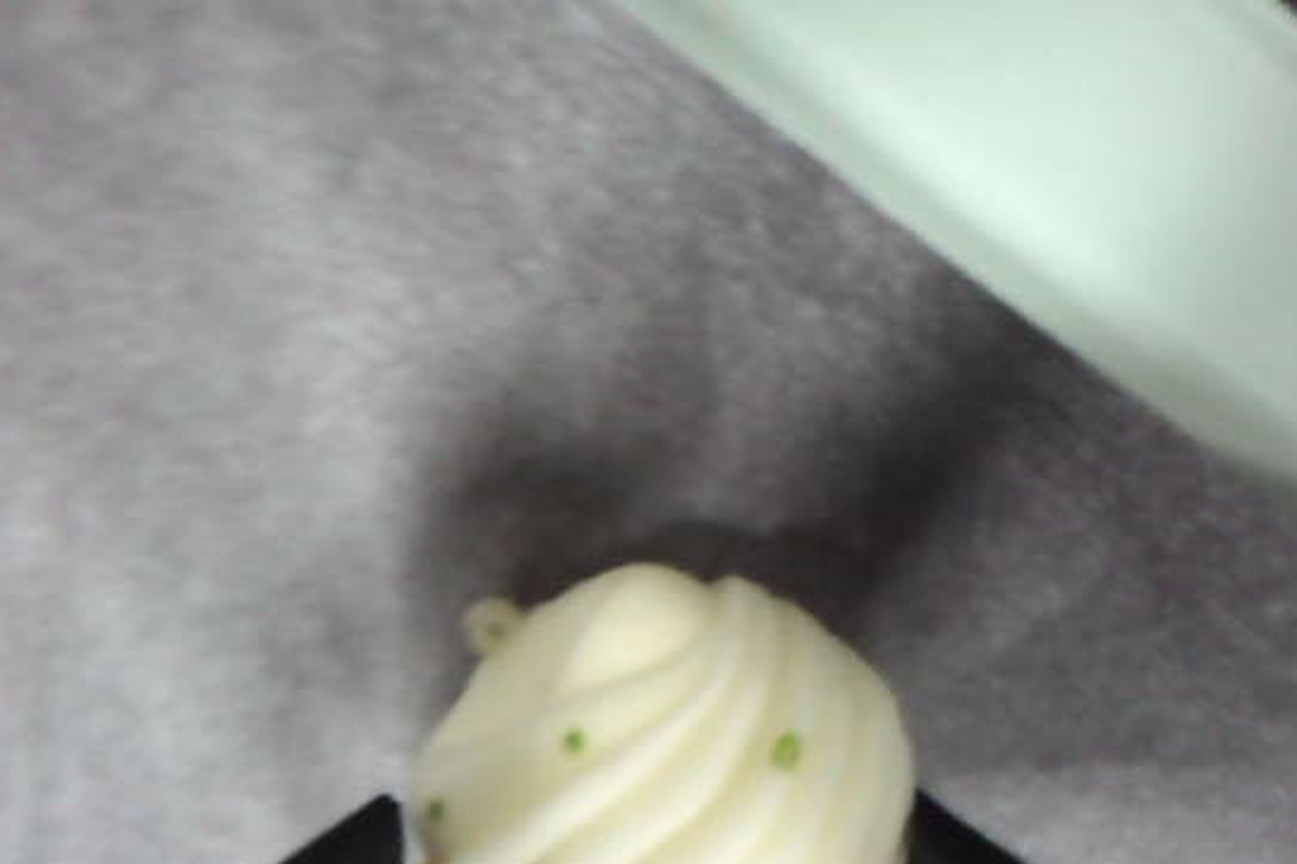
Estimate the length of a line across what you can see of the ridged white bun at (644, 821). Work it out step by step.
Real span: about 4.7 cm
Edge pixels: (416, 817), (902, 826)
Span in pixels = sqrt((902 - 416)^2 + (826 - 817)^2) = 486 px
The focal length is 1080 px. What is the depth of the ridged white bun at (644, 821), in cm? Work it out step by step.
Distance from the camera = focal length * real span / span in pixels = 1080 * 4.7 / 486 = 10.4 cm
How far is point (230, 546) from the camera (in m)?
0.126
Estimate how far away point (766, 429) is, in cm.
12.0
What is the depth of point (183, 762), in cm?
13.5
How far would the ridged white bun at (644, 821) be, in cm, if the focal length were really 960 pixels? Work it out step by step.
Distance from the camera = focal length * real span / span in pixels = 960 * 4.7 / 486 = 9.3 cm
